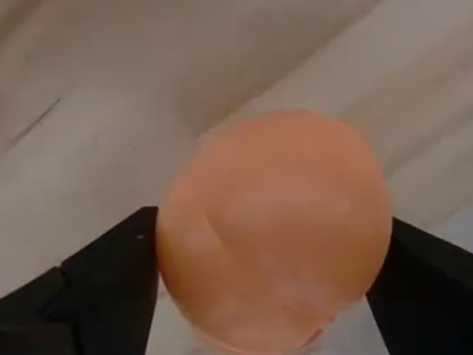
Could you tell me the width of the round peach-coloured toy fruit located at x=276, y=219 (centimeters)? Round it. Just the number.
5

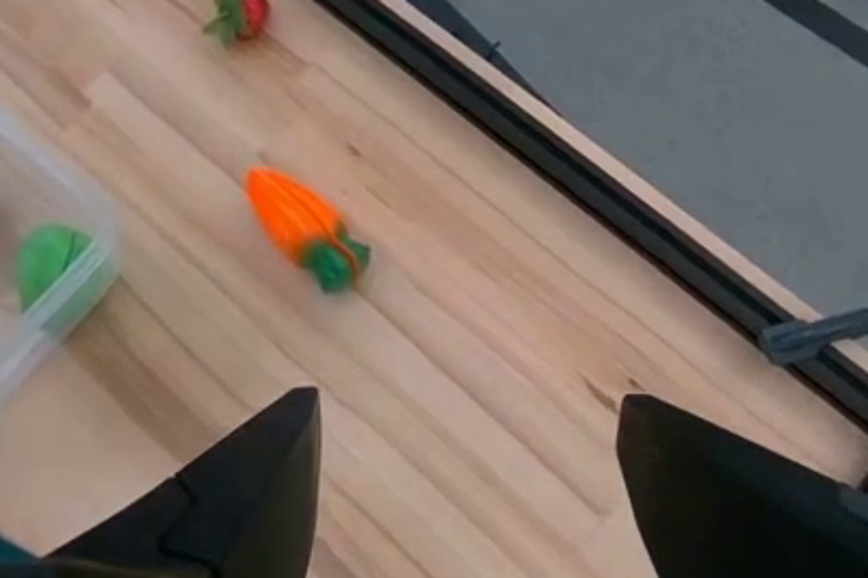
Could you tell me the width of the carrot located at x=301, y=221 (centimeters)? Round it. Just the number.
4

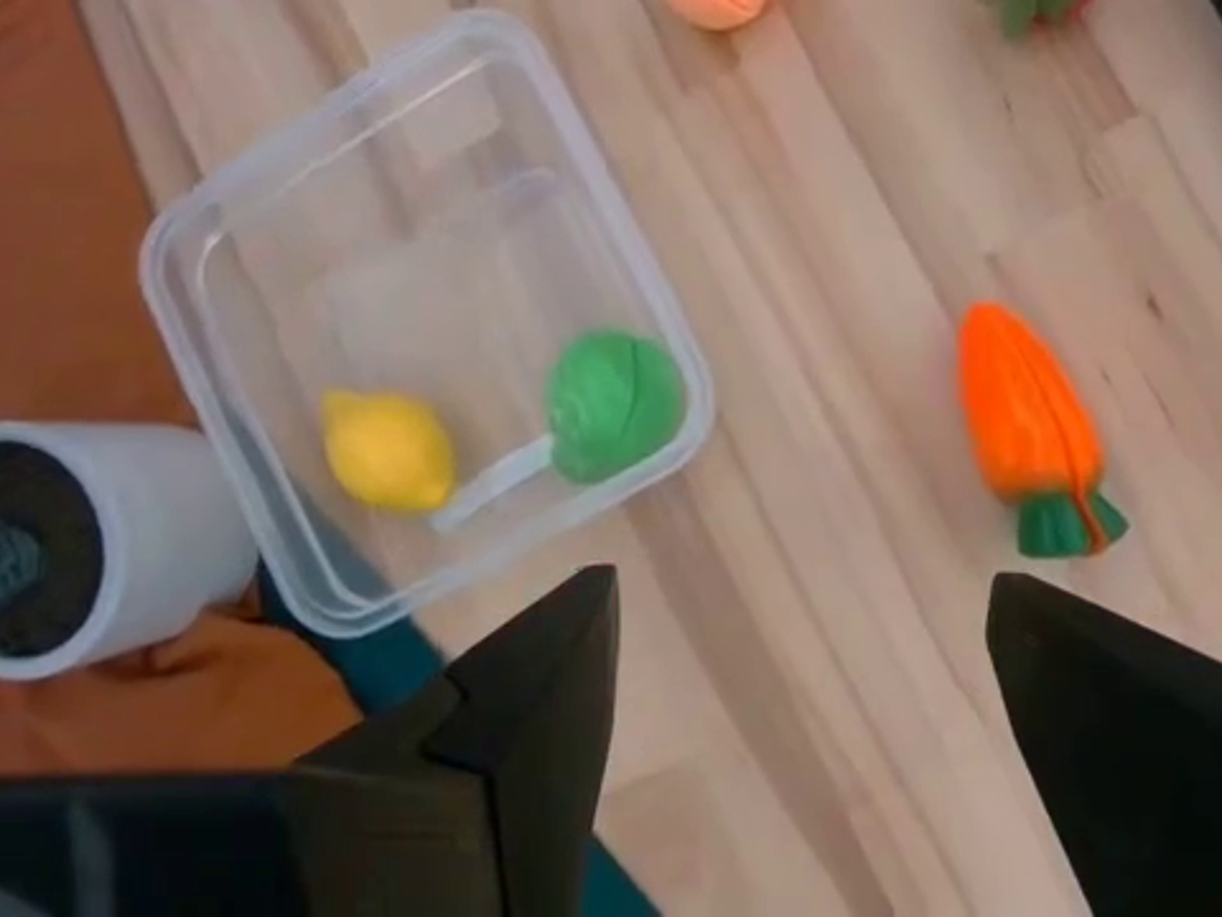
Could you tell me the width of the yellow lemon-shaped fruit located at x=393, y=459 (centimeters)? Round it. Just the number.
4

